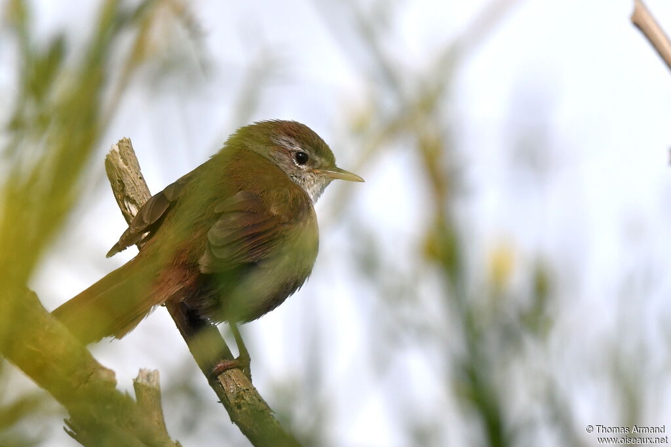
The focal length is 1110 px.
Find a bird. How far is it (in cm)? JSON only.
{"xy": [219, 234], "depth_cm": 39.5}
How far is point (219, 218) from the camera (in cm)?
41.1
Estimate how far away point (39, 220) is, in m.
0.192
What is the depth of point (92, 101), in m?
0.197
